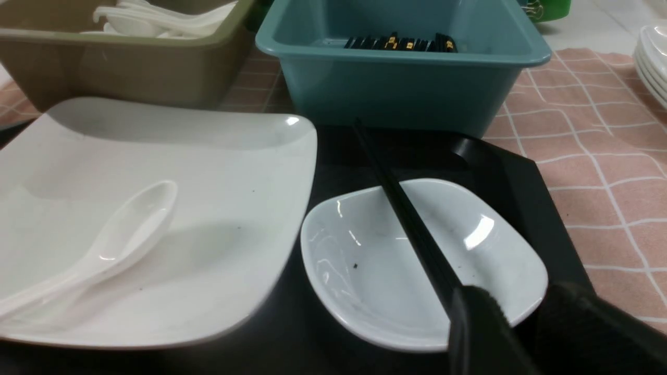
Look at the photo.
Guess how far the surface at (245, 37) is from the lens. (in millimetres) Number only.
510
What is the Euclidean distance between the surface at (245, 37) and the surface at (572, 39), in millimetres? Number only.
429
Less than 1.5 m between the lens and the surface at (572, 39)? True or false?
True.
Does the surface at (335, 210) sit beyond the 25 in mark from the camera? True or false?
False.
